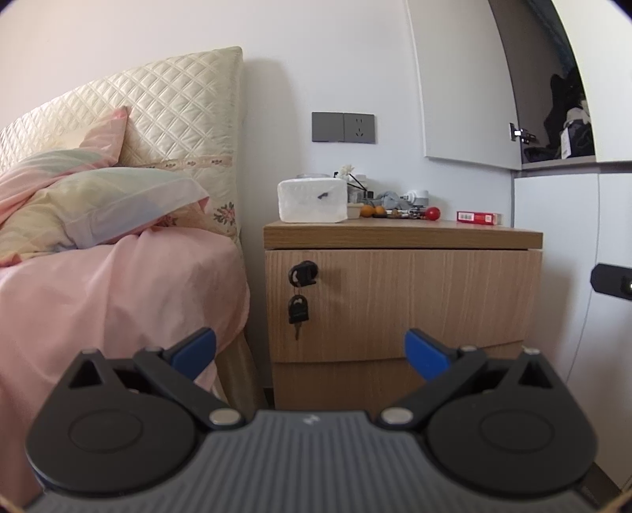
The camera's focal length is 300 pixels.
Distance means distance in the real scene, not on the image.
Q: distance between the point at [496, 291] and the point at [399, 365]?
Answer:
From the point at [496, 291] to the point at [399, 365] it is 169 millimetres.
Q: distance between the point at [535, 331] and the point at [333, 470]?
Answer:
From the point at [535, 331] to the point at [333, 470] it is 905 millimetres.
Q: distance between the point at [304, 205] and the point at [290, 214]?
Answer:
From the point at [304, 205] to the point at [290, 214] it is 23 millimetres.
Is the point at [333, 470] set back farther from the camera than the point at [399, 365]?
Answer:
no
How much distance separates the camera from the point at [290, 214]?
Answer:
In camera coordinates, the point at [290, 214] has a depth of 372 millimetres.
